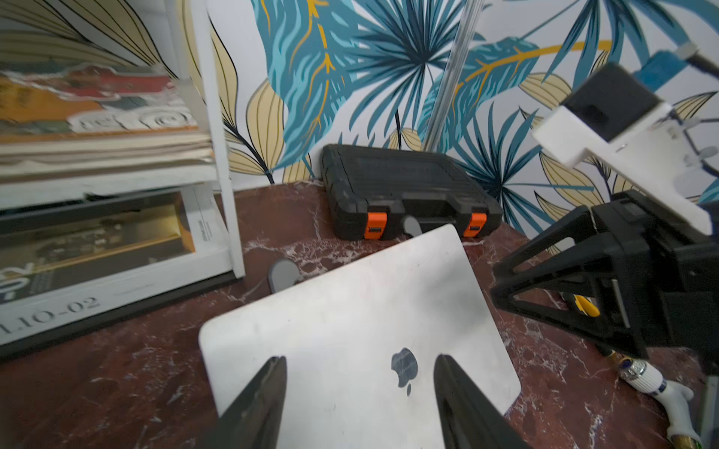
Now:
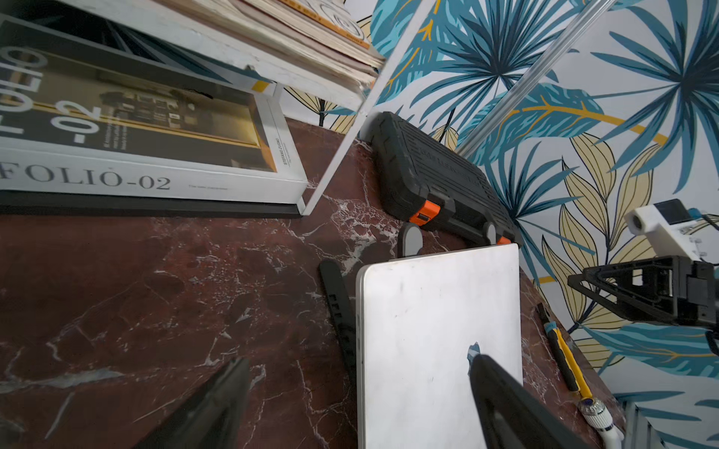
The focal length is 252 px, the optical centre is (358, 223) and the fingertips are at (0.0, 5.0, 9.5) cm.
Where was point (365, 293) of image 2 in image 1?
[205, 350]
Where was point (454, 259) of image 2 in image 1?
[339, 275]
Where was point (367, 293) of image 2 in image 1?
[208, 349]
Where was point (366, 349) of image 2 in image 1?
[217, 403]
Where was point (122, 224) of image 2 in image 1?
[66, 348]
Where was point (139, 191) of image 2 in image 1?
[74, 316]
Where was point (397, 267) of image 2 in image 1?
[247, 311]
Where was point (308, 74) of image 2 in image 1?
[147, 173]
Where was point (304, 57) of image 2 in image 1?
[130, 165]
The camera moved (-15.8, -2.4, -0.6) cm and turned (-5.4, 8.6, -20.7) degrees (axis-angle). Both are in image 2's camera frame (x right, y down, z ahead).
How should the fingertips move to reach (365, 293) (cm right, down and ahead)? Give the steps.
Match in image 1: (205, 350)
Lens distortion: small
Corrected for the turn = (205, 350) rotated by (5.4, -8.6, 20.7) degrees = (119, 262)
Shift in x = 119 - 365 = -246 px
Pixels from centre = 119 - 358 = -239 px
Depth = (focal length * move right - pixels from centre * move ahead) / shift = (252 * (-15.8) - (-239) * (-0.6)) / (-246) = (-3981.6 - 143.4) / (-246) = -4125 / (-246) = 16.8 cm
Right of the camera: about 0.4 cm
Down from the camera: about 4.4 cm
Offset = (right, down, depth) - fingertips = (0.4, 4.4, 16.8) - (0.0, 5.0, 9.5) = (0.4, -0.6, 7.3) cm
Would closing now pinch that exact spot? no
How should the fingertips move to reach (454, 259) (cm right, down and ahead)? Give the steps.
Match in image 1: (339, 275)
Lens distortion: small
Corrected for the turn = (339, 275) rotated by (5.4, -8.6, 20.7) degrees = (288, 235)
Shift in x = 288 - 454 = -166 px
Pixels from centre = 288 - 358 = -70 px
Depth = (focal length * move right - pixels from centre * move ahead) / shift = (252 * (-15.8) - (-70) * (-0.6)) / (-166) = (-3981.6 - 42) / (-166) = -4023.6 / (-166) = 24.2 cm
Right of the camera: about 9.1 cm
Down from the camera: about 3.2 cm
Offset = (right, down, depth) - fingertips = (9.1, 3.2, 24.2) - (0.0, 5.0, 9.5) = (9.1, -1.8, 14.7) cm
Would closing now pinch that exact spot? no
